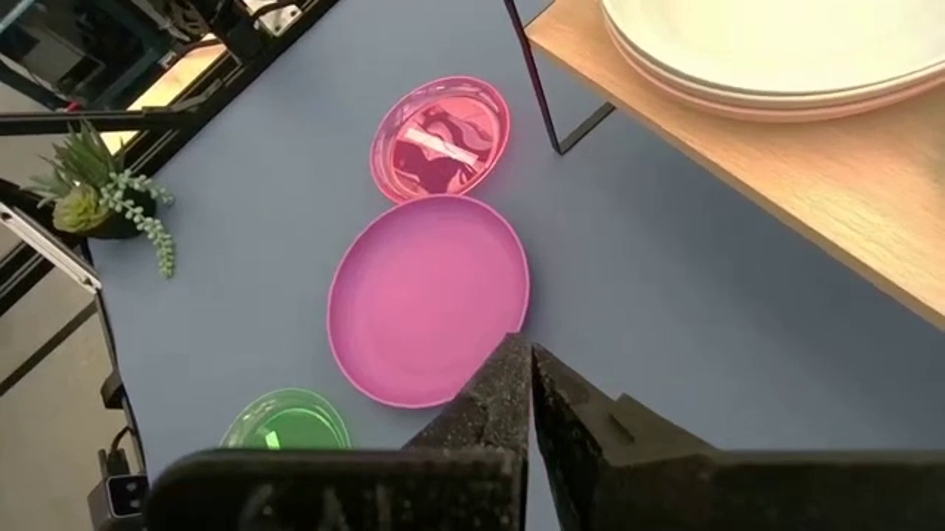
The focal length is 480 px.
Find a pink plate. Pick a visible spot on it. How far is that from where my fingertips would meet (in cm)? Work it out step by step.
Where the fingertips would meet: pixel (521, 350), depth ≈ 10.9 cm
Pink plate: pixel (428, 294), depth ≈ 44.4 cm
Ahead = object depth − fingertip depth = 44.4 − 10.9 = 33.5 cm
Right of the fingertips ≈ -5.2 cm
Down from the fingertips ≈ 0.5 cm
Distance = √(ahead² + right² + down²) = √(33.5² + (-5.2)² + 0.5²) = 33.9 cm
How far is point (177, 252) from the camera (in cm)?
59.7
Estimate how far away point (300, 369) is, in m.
0.47
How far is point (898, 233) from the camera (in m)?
0.21
